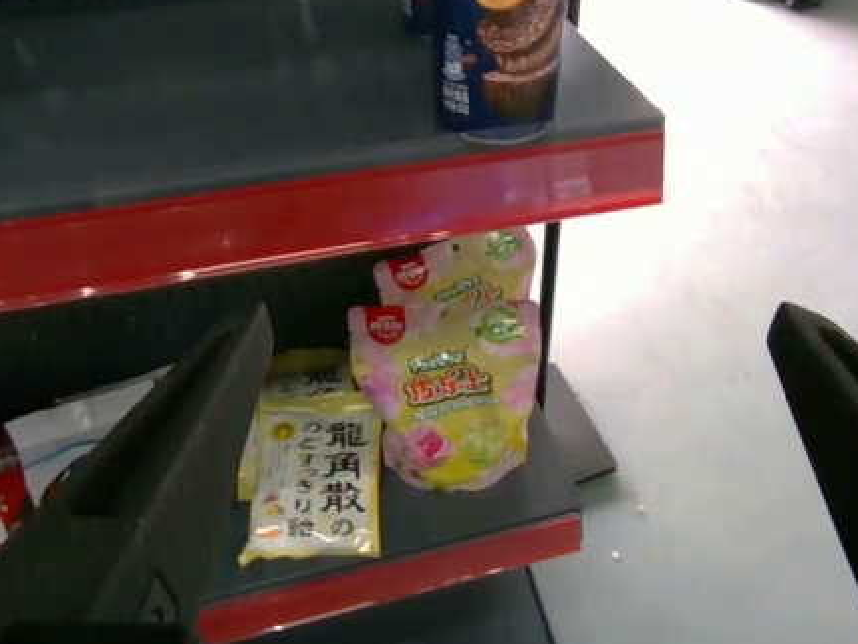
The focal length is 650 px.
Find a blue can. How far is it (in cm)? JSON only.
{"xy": [497, 26], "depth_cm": 29.6}
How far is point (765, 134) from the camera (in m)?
2.095
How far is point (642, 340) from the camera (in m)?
1.513
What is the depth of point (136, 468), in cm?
8.6
